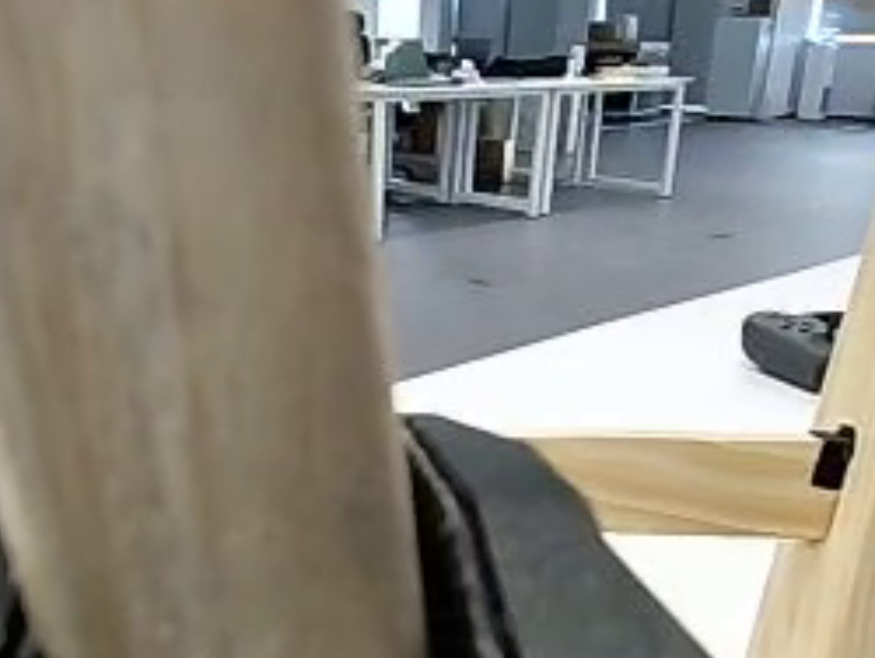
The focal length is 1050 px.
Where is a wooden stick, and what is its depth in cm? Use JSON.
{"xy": [113, 99], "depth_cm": 5.7}
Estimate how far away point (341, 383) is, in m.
0.061
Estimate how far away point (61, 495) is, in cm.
6.2
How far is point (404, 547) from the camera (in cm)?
6.5
